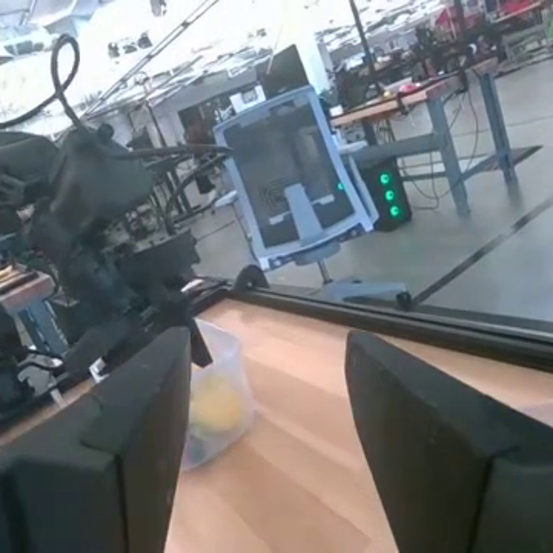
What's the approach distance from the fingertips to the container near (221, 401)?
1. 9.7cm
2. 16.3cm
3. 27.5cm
3
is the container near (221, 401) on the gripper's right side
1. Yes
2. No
2
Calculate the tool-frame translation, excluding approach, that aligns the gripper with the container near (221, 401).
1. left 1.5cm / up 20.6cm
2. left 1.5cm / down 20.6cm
2
